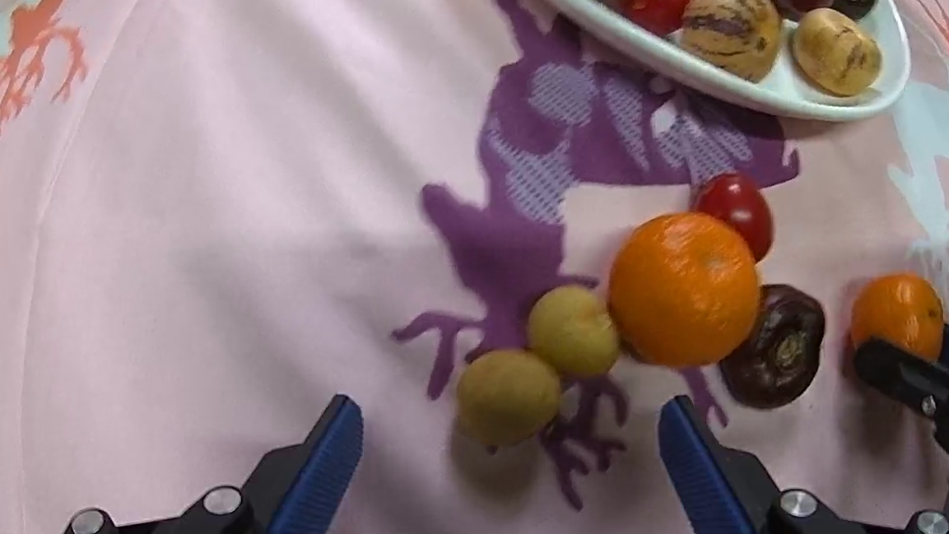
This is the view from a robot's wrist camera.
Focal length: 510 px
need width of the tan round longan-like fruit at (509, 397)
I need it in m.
0.029 metres
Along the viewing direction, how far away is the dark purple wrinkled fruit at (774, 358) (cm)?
14.7 centimetres
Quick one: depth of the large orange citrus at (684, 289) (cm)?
13.0 centimetres
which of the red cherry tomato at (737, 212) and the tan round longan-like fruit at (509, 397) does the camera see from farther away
the red cherry tomato
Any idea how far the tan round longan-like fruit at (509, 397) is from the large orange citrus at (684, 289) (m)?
0.055 metres
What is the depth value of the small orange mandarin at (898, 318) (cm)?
14.5 centimetres
